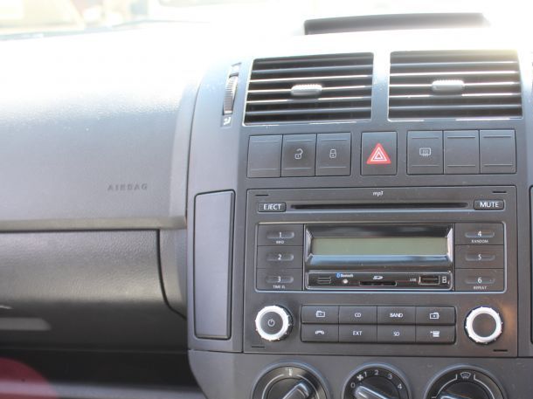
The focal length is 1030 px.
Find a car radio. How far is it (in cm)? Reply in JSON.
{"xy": [382, 270], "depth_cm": 68.5}
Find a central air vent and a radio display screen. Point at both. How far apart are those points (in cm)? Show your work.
Central air vent: at (454, 85), depth ≈ 69.5 cm
Radio display screen: at (380, 247), depth ≈ 69.1 cm
Gap across the image ≈ 12.0 cm
Depth gap = 69.5 − 69.1 = 0.4 cm
Distance = √(gap across the image² + depth gap²) = √(12.0² + 0.4²) = 12.0 cm
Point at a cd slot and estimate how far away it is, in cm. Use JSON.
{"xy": [380, 207], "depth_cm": 69.0}
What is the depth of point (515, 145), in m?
0.69
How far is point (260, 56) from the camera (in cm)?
73.8
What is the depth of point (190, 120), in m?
0.75
